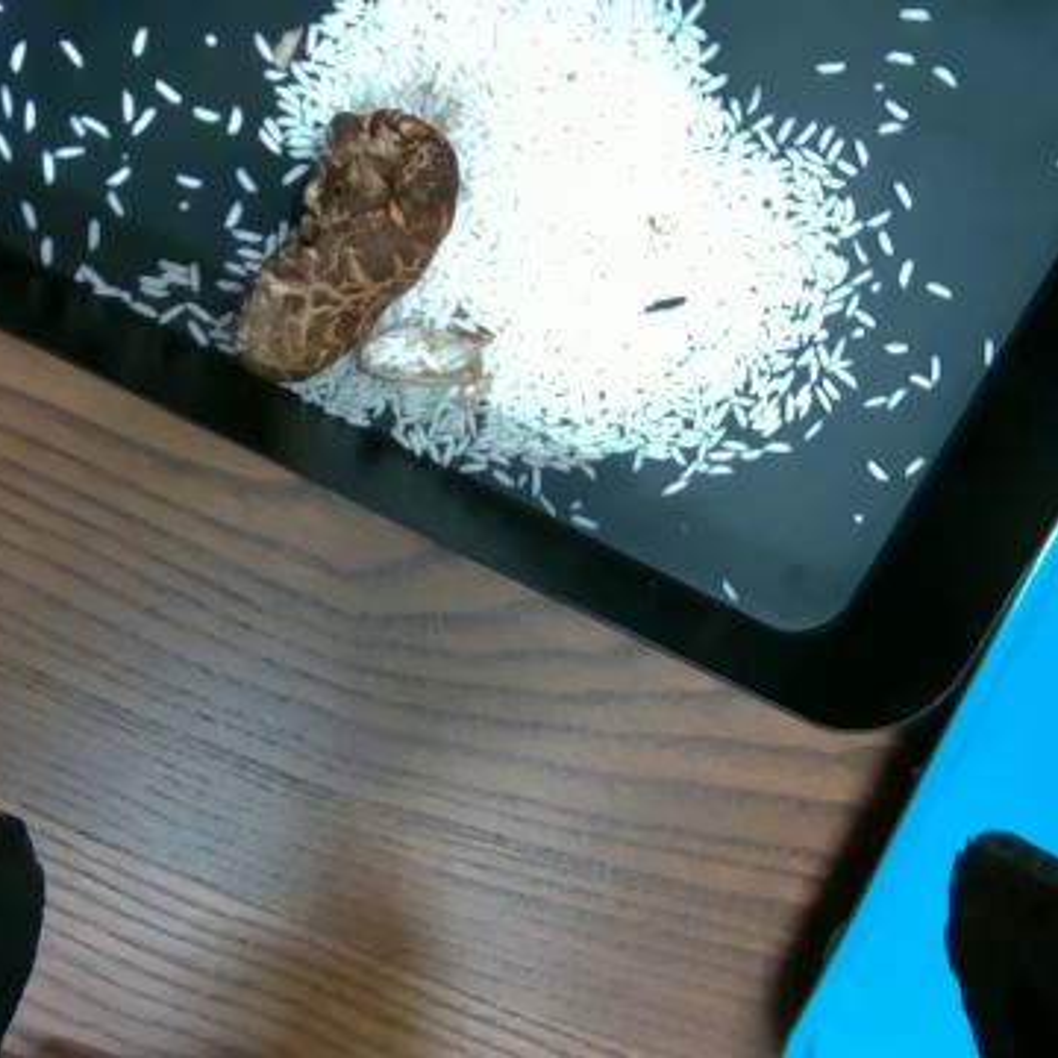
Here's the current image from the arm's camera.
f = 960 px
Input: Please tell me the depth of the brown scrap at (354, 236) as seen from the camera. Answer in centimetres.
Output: 19.9
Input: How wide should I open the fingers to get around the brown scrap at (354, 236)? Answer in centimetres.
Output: 2.7
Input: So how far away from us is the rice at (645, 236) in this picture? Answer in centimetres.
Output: 22.5
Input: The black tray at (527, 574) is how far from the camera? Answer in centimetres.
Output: 22.2
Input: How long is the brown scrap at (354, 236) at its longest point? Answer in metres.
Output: 0.061
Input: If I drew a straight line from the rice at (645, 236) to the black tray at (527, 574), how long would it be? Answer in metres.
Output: 0.084
